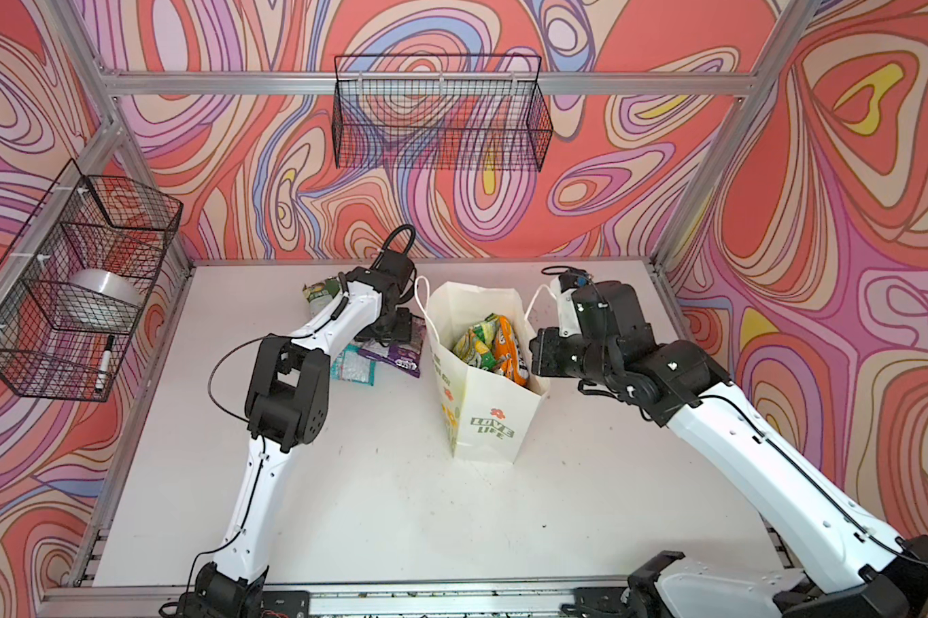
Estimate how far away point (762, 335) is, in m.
0.928
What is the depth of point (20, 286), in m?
0.680
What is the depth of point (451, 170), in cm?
110.2
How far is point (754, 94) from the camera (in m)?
0.927
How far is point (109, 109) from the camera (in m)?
0.937
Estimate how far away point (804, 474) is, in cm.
43.8
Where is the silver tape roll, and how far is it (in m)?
(107, 287), 0.748 m
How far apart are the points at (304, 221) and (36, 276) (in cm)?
58.2
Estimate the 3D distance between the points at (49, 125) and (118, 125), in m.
0.157
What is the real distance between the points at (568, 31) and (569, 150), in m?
0.231
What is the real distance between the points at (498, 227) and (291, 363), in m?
0.726
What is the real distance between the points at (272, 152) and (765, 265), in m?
0.985
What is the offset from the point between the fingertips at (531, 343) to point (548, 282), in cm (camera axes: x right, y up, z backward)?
0.9, 9.0, 5.9
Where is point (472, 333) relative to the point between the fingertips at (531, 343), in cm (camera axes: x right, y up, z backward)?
-7.7, 1.0, -10.1
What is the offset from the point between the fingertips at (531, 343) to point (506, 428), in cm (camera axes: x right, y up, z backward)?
-3.1, -14.1, -3.8
